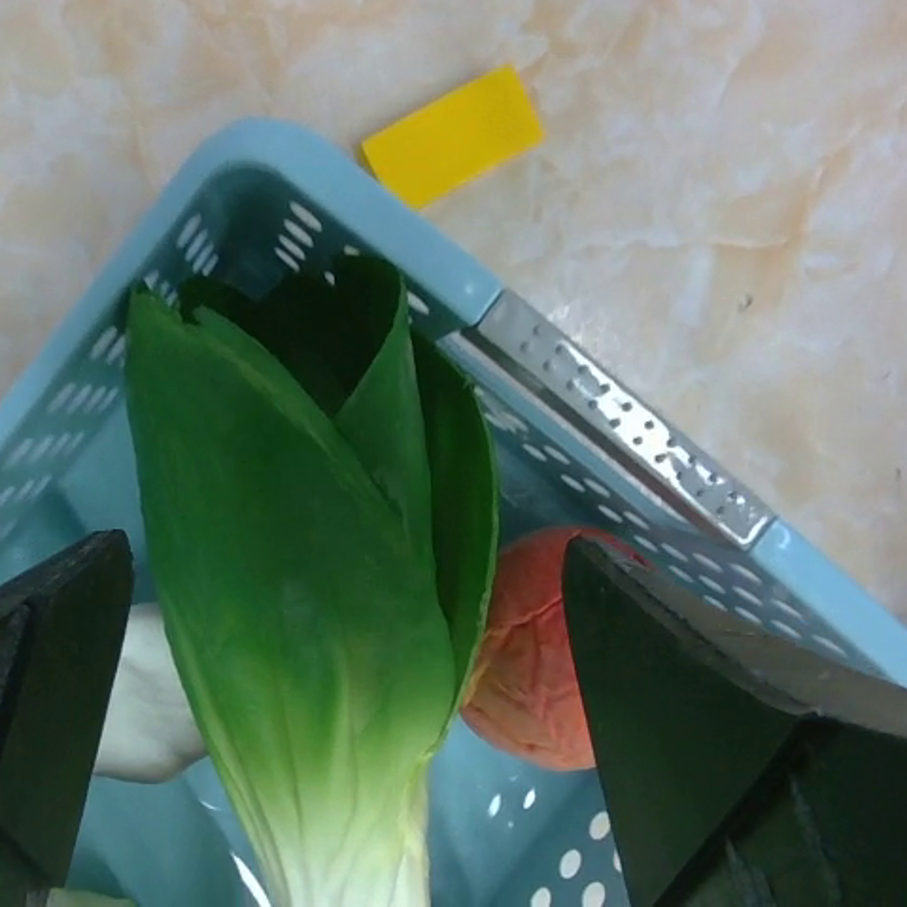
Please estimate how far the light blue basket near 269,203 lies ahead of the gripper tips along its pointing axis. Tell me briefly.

76 mm ahead.

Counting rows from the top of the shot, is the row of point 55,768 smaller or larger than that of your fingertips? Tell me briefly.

The row number is larger for point 55,768.

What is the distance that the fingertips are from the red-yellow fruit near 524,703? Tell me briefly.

86 mm away.

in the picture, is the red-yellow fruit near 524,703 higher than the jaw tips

No.

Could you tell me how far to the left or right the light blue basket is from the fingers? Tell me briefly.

Roughly 16 mm left.

